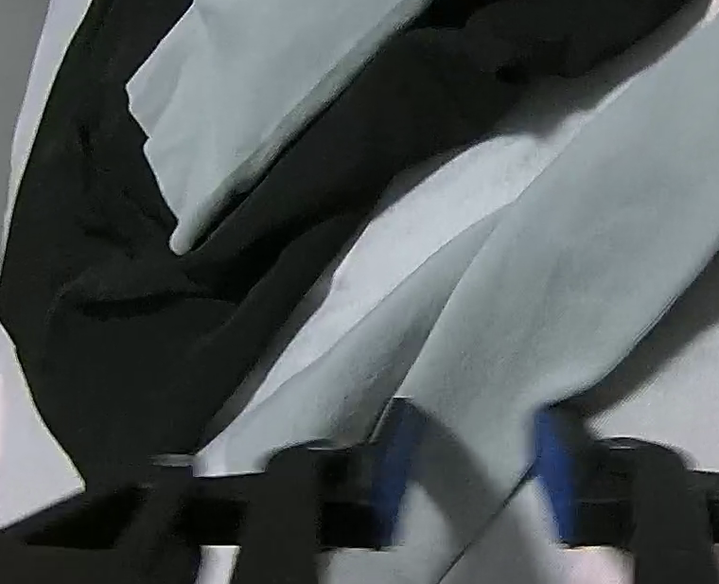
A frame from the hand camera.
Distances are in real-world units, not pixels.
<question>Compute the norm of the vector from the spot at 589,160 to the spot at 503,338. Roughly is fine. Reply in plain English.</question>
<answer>About 0.04 metres.</answer>
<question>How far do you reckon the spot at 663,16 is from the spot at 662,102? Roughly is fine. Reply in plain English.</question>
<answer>0.04 metres or so.</answer>
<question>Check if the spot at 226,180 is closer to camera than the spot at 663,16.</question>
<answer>no</answer>
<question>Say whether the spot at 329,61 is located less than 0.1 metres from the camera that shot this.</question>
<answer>no</answer>
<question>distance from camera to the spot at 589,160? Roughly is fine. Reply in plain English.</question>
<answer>Somewhere near 0.14 metres.</answer>
